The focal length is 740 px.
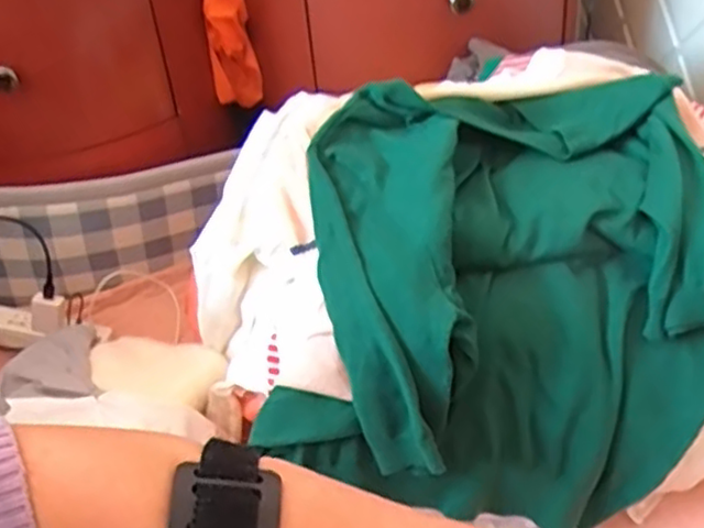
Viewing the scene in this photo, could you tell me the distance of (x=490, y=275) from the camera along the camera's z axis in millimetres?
653

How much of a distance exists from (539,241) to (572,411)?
14.9cm

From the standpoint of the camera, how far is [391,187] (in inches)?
25.75

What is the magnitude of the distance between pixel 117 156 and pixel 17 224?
16.6cm

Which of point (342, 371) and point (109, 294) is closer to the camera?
point (342, 371)

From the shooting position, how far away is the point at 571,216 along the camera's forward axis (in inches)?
25.32

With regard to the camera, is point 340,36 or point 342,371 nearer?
point 342,371

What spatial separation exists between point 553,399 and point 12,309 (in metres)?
0.763

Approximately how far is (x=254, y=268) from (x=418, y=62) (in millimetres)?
581

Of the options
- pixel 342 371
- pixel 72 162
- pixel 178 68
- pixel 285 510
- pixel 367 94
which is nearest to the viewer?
pixel 285 510

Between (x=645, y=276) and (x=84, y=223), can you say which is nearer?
(x=645, y=276)

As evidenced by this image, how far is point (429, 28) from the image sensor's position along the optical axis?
43.76 inches

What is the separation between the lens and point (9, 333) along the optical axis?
100.8 cm

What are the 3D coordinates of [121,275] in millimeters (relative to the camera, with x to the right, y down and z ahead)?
(-343, 17, 1089)

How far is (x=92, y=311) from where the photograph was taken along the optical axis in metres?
1.087

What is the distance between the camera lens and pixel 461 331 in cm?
58.8

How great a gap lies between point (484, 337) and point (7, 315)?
0.714 m

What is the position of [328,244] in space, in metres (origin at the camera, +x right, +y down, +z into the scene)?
(-0.021, -0.017, 0.637)

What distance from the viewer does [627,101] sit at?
72.7 cm

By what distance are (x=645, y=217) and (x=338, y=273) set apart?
264 mm

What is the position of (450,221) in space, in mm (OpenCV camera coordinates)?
(81, -35, 621)

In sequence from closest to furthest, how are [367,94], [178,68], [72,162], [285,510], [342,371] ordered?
[285,510]
[342,371]
[367,94]
[72,162]
[178,68]

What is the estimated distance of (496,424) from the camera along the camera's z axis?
25.41 inches
